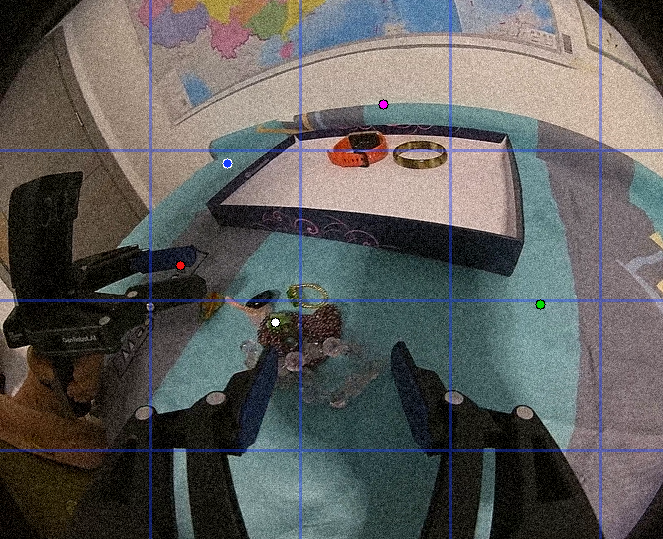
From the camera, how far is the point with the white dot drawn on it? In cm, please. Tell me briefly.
I'd say 14.8 centimetres.

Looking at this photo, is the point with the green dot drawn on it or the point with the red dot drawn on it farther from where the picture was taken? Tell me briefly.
The point with the red dot drawn on it is farther.

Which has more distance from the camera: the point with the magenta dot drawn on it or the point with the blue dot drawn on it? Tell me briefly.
The point with the blue dot drawn on it, it's more distant.

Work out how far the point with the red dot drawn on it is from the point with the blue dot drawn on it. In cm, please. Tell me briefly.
My estimate is 36.5 centimetres.

